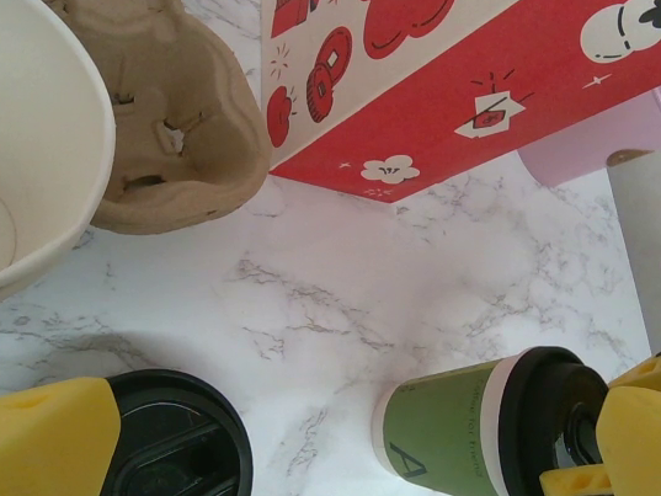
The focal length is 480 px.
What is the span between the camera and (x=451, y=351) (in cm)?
36.7

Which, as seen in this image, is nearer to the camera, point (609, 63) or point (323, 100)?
point (609, 63)

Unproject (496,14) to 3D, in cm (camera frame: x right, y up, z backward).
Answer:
(6.3, 8.8, -17.9)

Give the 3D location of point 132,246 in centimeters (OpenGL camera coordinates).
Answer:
(-10.0, 0.1, -24.8)

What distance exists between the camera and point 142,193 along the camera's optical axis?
22.4 centimetres

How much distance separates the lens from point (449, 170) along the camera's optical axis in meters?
0.30

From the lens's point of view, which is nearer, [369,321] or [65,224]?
[65,224]

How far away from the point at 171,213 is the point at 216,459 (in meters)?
0.10

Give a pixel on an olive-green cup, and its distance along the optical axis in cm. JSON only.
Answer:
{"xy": [448, 438], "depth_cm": 24.2}

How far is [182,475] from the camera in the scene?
18.9 cm

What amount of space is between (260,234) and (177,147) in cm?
6.8

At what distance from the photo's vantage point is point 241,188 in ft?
0.76

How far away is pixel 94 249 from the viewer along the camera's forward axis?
9.35 inches

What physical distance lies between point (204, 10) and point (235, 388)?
235 millimetres

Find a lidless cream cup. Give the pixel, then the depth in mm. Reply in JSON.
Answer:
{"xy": [24, 149], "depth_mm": 155}

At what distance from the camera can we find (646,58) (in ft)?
0.68

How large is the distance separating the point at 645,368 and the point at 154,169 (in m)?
0.28

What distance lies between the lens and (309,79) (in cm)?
27.9

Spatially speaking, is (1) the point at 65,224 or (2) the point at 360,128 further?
(2) the point at 360,128
